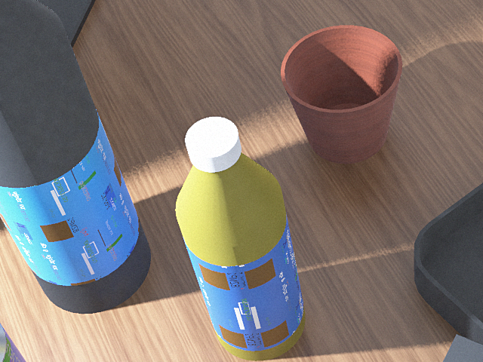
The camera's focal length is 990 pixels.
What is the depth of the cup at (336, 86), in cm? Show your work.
True size ~ 10.7 cm
Edge pixels: (321, 157), (351, 25)
Size in pixels = sqrt((351 - 321)**2 + (157 - 25)**2) = 135 px
Depth = focal length * true size / size in pixels = 990 * 10.7 / 135 = 78.5 cm
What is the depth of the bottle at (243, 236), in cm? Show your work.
True size ~ 6.4 cm
Edge pixels: (189, 254), (288, 222)
Size in pixels = sqrt((288 - 189)**2 + (254 - 222)**2) = 104 px
Depth = focal length * true size / size in pixels = 990 * 6.4 / 104 = 60.9 cm
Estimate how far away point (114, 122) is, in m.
0.855
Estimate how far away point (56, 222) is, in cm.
64.8
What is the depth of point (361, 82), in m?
0.805
